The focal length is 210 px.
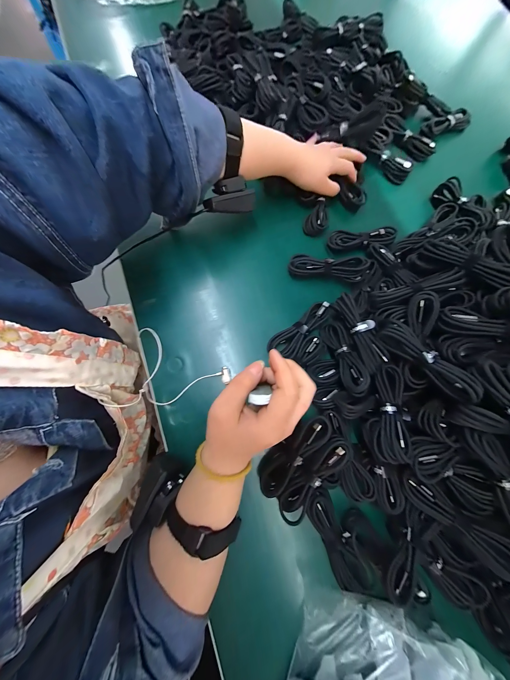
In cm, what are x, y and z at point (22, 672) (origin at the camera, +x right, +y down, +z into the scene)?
(-15.1, 21.7, 14.0)

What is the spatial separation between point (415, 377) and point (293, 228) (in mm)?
292

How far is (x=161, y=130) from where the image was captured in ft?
0.690

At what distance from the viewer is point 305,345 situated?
0.303 meters

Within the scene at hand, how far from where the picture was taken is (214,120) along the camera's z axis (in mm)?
229

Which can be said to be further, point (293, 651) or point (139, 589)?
point (293, 651)

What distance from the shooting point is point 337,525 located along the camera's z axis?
0.846 feet

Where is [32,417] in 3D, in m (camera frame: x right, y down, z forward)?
(-0.166, 0.058, 0.160)

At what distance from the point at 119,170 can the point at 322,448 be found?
354 mm

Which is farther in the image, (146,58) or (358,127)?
(358,127)

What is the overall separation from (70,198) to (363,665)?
1.690 ft

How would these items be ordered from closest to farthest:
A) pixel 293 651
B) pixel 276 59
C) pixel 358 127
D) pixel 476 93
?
1. pixel 293 651
2. pixel 358 127
3. pixel 276 59
4. pixel 476 93

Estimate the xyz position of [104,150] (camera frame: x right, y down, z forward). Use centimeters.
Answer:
(-12.9, -16.2, 18.4)

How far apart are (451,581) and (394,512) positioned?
99mm

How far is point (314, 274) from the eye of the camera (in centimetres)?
33.2

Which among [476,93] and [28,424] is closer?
[28,424]

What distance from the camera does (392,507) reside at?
0.245m

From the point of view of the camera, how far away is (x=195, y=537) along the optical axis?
195 mm

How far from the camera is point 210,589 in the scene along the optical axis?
21.6cm

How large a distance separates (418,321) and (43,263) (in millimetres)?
394

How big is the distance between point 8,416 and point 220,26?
70.9cm

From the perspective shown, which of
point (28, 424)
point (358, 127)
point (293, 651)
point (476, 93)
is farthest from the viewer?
point (476, 93)

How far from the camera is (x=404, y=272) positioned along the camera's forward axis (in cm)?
31.6
